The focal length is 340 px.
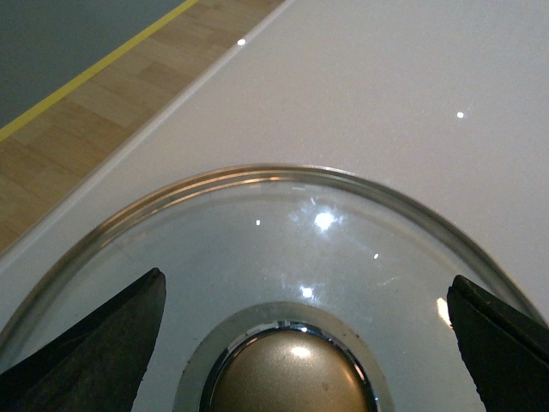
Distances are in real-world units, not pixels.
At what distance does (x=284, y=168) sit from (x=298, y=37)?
0.497 ft

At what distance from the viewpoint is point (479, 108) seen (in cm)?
24.9

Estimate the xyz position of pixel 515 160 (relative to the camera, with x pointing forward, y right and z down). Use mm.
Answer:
(223, 159, -33)

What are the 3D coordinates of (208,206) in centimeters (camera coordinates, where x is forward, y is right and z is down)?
(18.8, -3.6, -0.2)

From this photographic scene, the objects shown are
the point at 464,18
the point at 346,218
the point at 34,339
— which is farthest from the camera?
the point at 464,18

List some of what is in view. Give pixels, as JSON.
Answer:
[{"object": "glass lid", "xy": [360, 223]}]

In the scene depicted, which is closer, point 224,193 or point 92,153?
point 224,193

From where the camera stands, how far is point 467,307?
0.297ft

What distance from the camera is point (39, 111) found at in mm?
1328

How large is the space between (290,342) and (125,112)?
4.702 feet

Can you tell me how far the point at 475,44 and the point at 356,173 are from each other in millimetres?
196

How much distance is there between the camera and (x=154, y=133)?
222 millimetres

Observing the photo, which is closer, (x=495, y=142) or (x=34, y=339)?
(x=34, y=339)

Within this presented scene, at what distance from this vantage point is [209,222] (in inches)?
7.20

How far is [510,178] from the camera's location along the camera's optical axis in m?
0.214

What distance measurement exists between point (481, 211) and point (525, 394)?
0.147 metres

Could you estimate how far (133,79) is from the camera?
1440mm

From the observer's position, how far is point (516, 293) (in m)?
0.161
